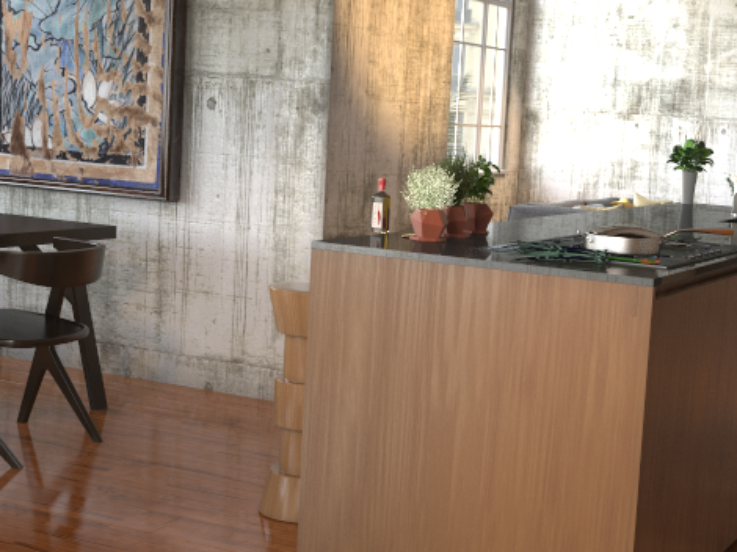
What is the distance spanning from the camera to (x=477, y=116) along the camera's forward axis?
18230 mm

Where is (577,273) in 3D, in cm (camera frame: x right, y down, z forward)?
(66, -1, 437)

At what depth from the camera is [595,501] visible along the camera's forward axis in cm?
441

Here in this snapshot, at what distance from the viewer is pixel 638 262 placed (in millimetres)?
4638

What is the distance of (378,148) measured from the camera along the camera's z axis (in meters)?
8.38

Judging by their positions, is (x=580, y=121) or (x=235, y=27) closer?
(x=235, y=27)

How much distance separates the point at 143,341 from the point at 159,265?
481 mm

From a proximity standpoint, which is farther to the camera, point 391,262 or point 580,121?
point 580,121

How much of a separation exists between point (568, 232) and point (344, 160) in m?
2.50

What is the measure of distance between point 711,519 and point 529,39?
1461 cm

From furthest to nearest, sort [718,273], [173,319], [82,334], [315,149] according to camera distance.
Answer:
[173,319]
[315,149]
[82,334]
[718,273]

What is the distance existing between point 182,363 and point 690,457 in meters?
4.28

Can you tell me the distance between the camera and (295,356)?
19.1 feet

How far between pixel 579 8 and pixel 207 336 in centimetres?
1175

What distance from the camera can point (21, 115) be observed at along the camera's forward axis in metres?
8.87

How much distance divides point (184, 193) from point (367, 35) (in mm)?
1437

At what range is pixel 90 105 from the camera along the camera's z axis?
8.59 m

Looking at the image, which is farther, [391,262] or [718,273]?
[718,273]

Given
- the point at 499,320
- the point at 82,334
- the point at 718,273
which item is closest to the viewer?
the point at 499,320

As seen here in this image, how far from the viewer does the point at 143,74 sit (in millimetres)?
8376

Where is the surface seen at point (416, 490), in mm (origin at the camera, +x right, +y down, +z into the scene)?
(164, 727, 4731)

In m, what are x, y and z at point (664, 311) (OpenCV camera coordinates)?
(0.94, 0.11, 4.38)

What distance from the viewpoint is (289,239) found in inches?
317
